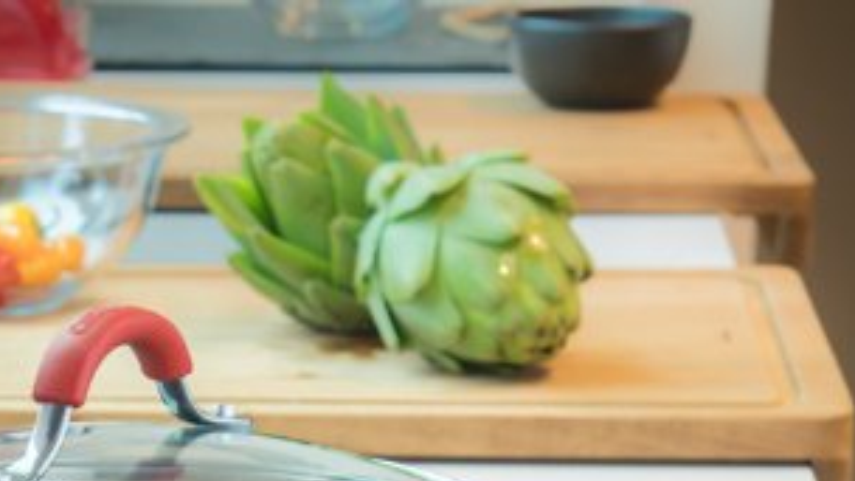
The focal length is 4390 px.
From the look of it, the wooden cutting board at (305,378) is 2.17 m from the camera.
The segment joining the artichoke at (310,201) and the wooden cutting board at (305,378) has a length of 0.13 m.
A gripper closing on the artichoke at (310,201) needs an opening of about 0.09 m.
The scene depth at the artichoke at (310,201) is 2.27 m.
